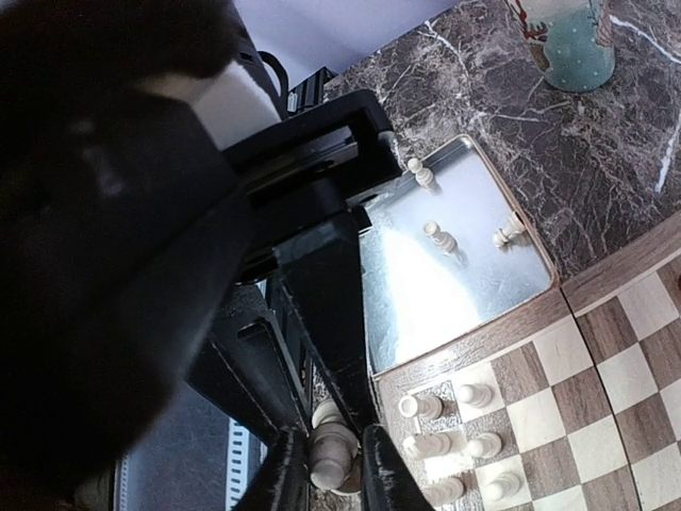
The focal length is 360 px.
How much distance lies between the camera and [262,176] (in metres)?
0.092

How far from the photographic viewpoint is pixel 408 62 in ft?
1.374

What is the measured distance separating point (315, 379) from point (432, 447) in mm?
156

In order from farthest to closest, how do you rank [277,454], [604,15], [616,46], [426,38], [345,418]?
[426,38]
[616,46]
[604,15]
[345,418]
[277,454]

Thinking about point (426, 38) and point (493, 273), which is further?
point (426, 38)

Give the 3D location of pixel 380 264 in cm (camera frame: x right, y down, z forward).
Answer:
(4.5, 0.8, 32.8)

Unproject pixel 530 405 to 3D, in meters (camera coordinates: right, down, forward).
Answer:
(0.116, 0.086, 0.178)

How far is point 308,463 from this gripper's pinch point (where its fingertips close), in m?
0.020

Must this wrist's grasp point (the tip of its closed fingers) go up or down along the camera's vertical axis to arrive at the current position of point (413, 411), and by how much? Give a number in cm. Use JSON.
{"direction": "down", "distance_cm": 3.9}

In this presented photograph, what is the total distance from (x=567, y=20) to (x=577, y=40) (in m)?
0.022

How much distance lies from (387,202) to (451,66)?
184 mm

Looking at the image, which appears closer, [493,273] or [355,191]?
[355,191]

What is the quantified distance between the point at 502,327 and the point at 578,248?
81mm

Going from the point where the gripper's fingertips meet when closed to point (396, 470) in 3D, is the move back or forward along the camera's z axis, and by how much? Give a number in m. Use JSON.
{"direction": "back", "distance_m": 0.027}

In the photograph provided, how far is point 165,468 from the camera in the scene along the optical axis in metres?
0.435

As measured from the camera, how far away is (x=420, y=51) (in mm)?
412

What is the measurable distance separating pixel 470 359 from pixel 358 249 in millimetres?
169

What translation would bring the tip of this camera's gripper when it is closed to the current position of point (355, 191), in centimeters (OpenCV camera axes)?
(0.7, -7.1, 1.1)

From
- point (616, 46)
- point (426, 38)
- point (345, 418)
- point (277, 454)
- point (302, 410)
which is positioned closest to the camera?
point (277, 454)

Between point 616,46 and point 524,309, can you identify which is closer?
point 524,309

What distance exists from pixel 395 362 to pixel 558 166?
0.666 ft

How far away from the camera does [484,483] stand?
17.5cm

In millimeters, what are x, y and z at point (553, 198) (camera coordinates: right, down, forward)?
(168, -43, 238)

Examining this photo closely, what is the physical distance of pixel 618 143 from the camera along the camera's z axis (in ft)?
0.689

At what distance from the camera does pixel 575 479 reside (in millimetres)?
142

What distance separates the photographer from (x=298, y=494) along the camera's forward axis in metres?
0.063

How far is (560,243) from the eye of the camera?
224 mm
